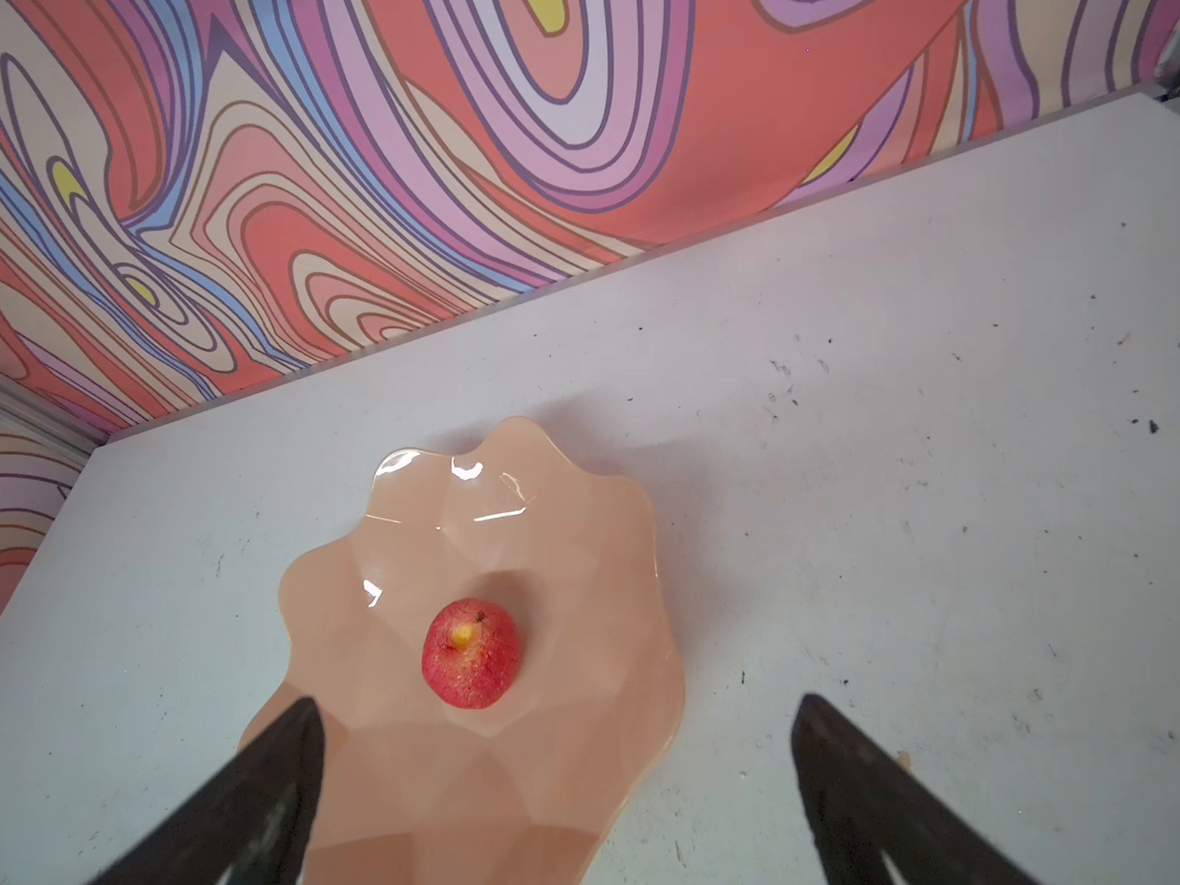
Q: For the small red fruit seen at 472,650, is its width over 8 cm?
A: no
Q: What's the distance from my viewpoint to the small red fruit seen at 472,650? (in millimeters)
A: around 277 mm
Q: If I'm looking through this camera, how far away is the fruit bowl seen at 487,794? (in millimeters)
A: around 268 mm
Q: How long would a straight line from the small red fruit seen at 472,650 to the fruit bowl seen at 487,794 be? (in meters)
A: around 0.071 m
